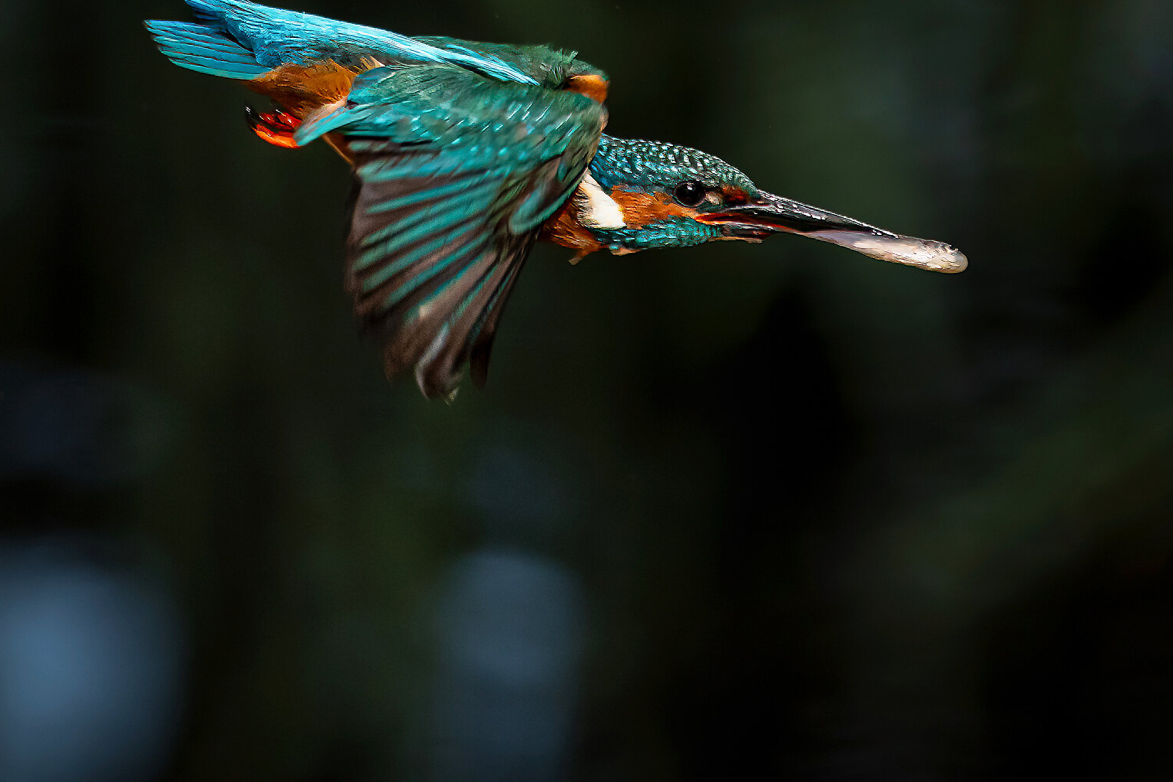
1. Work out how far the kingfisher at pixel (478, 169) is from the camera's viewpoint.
approximately 24.9 cm
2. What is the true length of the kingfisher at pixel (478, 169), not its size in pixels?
approximately 17.0 cm
